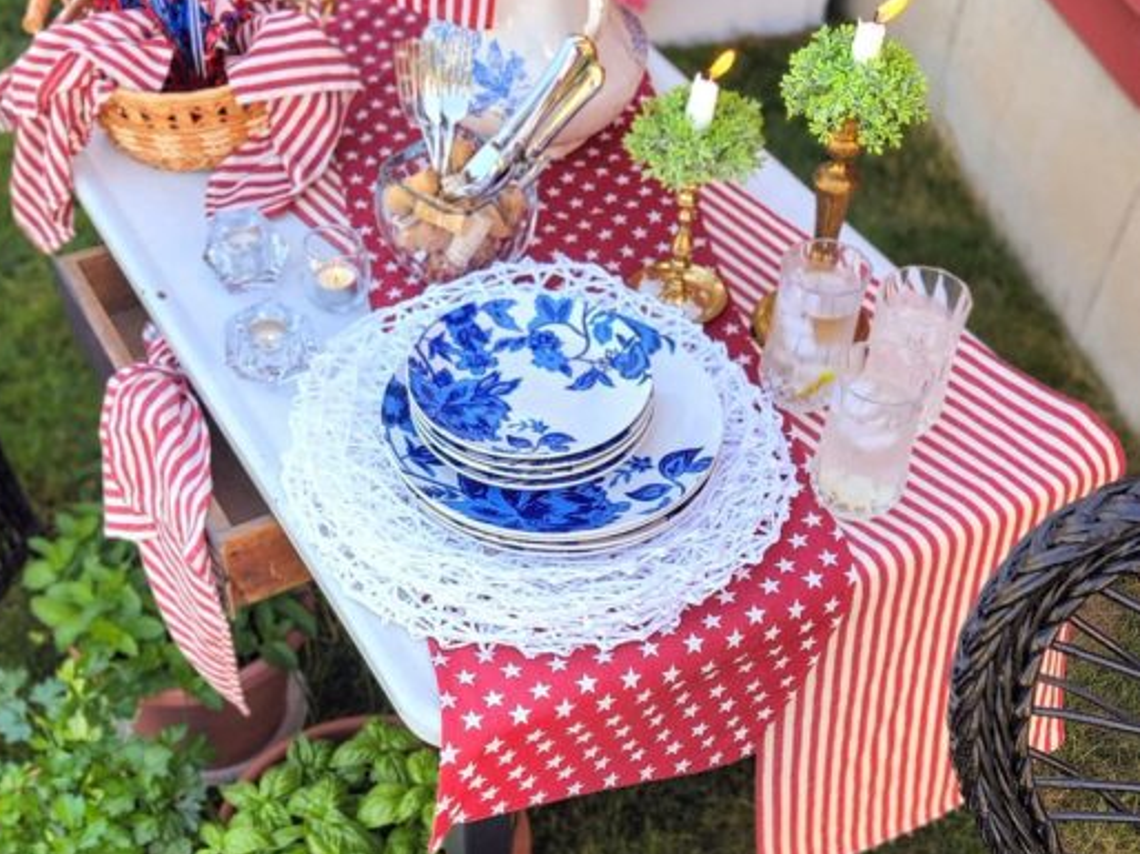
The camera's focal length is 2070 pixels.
Q1. With the gripper opened to 0.2 m, will the white crochet doily fit between the fingers? Answer yes or no.
A1. no

Q2. Camera-to-blue and white floral plate at (586, 500) range? Measure in m.
A2. 1.64 m

Q3. Check which of the white crochet doily and the terracotta pot at (336, 737) is farther from the camera.
A3. the terracotta pot

Q4. Kindly provide the distance between the patriotic napkin at (165, 504) and the blue and white floral plate at (586, 500). Measure in m.
A4. 0.43 m

Q5. Guess how far the patriotic napkin at (165, 504) is from the lens. Measure in m.
A5. 1.86 m

